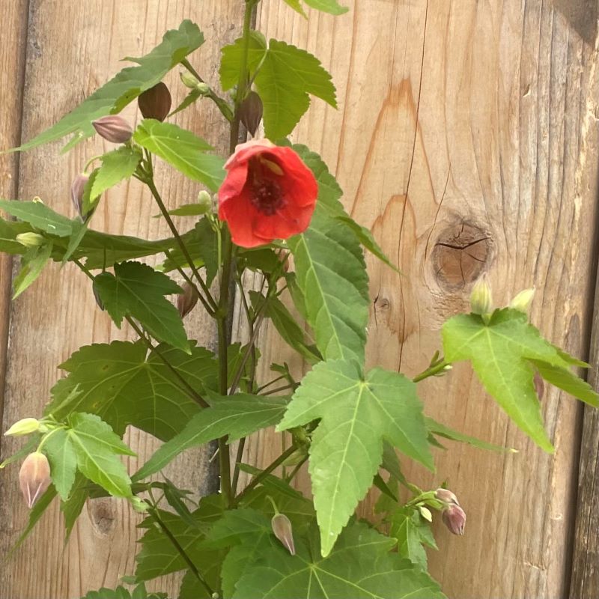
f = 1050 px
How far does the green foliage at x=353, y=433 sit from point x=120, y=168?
Approx. 175 mm.
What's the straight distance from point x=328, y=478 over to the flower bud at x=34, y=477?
Approx. 154 mm.
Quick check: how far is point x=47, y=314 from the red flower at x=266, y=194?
Approx. 328 mm.
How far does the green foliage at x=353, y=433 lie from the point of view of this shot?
Approx. 513 mm.
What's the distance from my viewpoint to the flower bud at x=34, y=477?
Approx. 537 mm.
